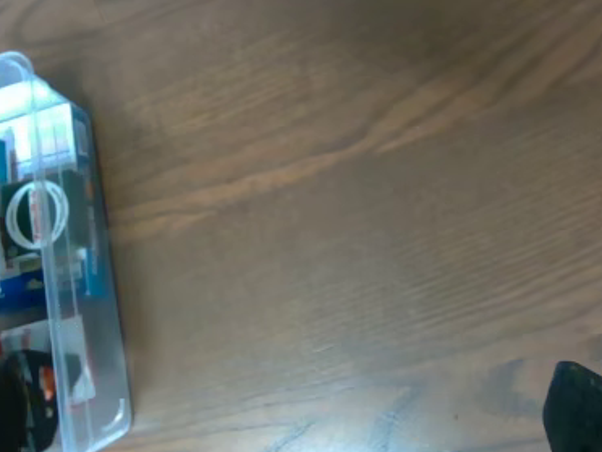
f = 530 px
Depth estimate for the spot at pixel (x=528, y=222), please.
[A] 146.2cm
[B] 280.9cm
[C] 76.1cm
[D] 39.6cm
[D] 39.6cm
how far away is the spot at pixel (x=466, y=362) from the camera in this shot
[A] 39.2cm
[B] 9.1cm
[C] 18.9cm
[A] 39.2cm
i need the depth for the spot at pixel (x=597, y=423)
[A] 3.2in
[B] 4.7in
[A] 3.2in
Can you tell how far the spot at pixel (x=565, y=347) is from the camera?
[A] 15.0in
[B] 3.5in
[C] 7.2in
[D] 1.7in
[A] 15.0in
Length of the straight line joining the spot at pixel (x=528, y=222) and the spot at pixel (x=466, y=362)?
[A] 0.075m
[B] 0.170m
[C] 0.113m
[C] 0.113m
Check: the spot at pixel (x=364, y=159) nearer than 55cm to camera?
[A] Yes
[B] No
[A] Yes
